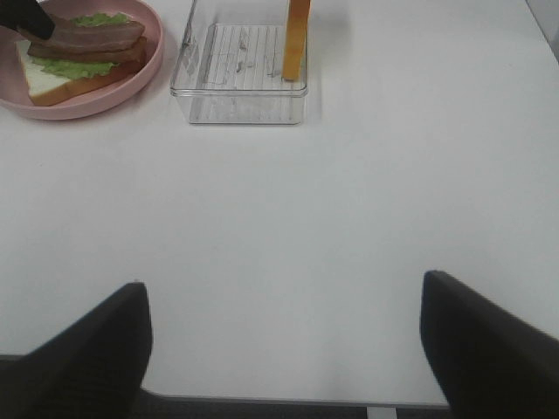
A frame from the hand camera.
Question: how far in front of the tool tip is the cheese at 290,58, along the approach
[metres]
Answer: In the gripper's forward direction, the gap from the tips to the cheese at 290,58 measures 0.375 metres.

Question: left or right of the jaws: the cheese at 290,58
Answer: To center on the cheese at 290,58, the arm must translate right.

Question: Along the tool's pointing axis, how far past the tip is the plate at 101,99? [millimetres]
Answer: Moving straight along its axis, the tool tip reaches the level of the plate at 101,99 after 347 millimetres.

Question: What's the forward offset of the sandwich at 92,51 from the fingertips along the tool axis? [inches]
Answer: Along the gripper's pointing direction, the sandwich at 92,51 lies ahead of the fingertips by 15.2 inches.

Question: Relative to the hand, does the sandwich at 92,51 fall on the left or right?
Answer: Relative to my fingers, the sandwich at 92,51 is on my left.

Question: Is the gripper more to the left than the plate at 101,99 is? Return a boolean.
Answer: false

